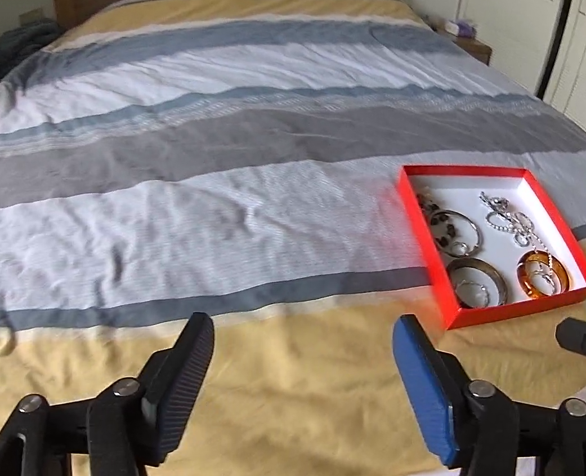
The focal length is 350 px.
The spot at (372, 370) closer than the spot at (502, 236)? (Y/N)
Y
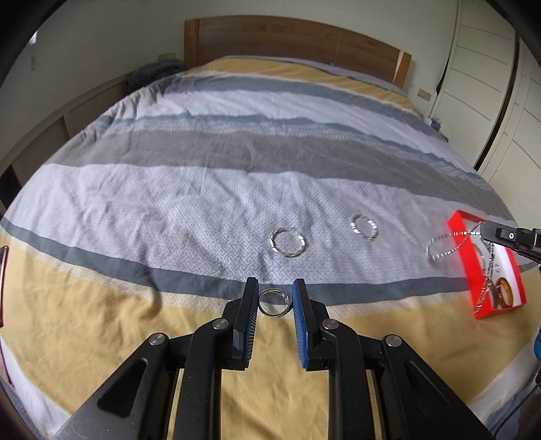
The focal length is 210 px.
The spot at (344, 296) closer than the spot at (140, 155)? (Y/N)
Y
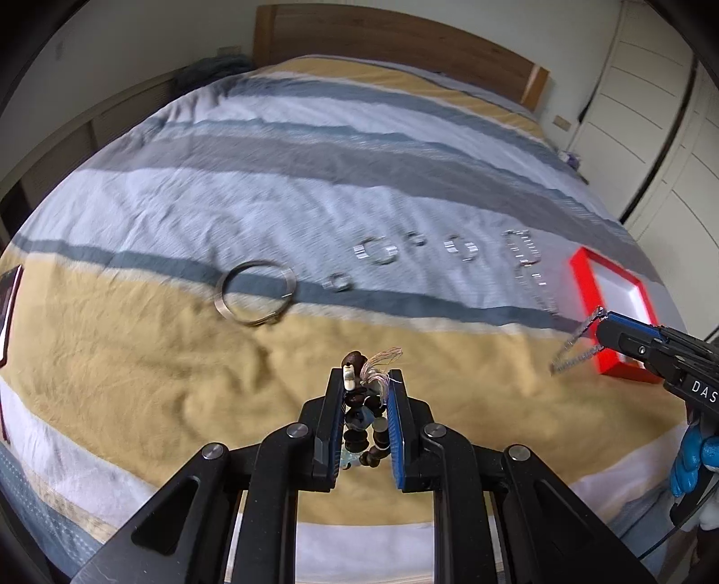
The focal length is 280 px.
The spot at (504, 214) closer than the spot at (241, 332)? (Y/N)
N
